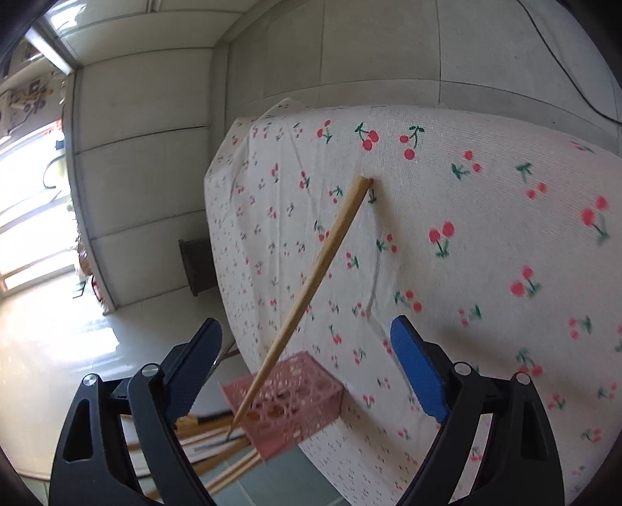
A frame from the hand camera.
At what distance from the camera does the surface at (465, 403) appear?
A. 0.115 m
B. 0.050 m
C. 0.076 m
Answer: B
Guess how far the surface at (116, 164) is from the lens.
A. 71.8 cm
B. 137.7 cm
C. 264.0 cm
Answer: A
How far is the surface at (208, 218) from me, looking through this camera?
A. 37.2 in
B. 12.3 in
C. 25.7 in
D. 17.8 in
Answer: D
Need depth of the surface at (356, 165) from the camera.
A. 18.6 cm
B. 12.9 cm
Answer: B
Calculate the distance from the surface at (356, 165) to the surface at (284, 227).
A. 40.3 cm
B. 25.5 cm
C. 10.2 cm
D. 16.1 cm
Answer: C
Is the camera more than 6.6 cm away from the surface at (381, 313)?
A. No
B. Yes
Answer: B
